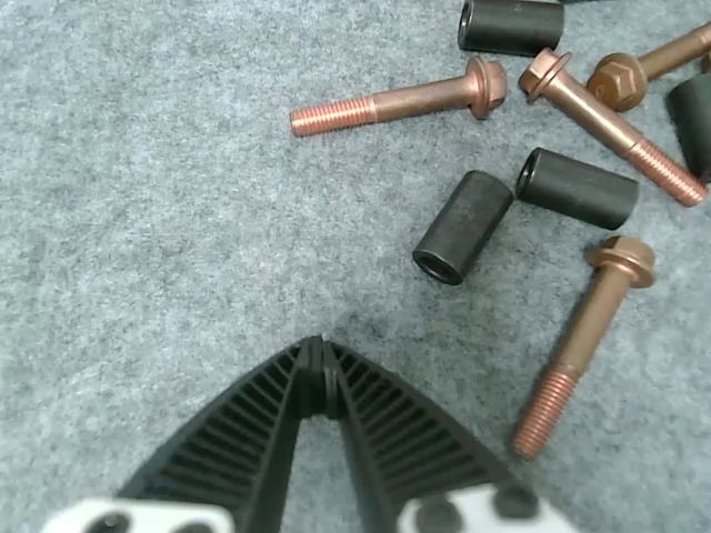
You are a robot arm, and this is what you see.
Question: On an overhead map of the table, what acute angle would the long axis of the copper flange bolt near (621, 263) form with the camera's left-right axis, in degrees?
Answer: 52 degrees

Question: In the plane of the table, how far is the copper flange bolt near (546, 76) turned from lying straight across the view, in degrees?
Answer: 45 degrees

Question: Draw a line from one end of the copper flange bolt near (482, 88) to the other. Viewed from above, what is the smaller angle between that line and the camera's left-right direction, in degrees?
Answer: 7 degrees

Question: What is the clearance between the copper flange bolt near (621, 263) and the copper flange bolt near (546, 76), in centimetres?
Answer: 2.9 centimeters

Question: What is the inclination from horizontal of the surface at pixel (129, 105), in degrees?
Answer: 0 degrees

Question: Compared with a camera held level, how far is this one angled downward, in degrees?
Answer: 73 degrees

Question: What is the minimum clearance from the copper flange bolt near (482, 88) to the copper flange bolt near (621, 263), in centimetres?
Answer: 5.7 centimeters

